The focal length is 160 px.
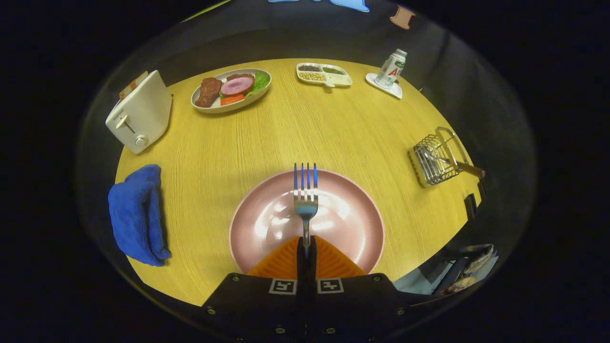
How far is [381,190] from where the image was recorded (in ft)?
0.791

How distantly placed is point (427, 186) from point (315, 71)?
17.69 inches

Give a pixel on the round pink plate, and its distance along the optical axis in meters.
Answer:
[355, 238], 0.195 meters

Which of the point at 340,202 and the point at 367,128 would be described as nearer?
the point at 340,202

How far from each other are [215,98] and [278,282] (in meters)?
0.384

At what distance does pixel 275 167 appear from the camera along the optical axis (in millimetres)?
230

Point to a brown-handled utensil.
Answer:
[469,168]

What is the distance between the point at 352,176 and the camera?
0.244 metres

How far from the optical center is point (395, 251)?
0.199 meters

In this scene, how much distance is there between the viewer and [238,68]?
0.353 metres

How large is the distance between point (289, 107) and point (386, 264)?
376mm

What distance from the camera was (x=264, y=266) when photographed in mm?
87

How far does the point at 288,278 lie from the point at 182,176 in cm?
24.5

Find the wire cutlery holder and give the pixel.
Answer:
[431, 164]

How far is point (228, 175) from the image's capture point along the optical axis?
0.214 meters

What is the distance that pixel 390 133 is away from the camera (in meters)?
0.307

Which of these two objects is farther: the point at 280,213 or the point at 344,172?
the point at 344,172

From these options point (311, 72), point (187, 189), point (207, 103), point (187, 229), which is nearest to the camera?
point (187, 229)

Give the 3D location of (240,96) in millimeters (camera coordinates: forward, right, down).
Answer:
(260, -140, -192)

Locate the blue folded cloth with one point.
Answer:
[136, 214]

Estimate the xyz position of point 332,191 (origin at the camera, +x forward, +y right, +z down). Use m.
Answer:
(0.215, 0.034, 0.021)
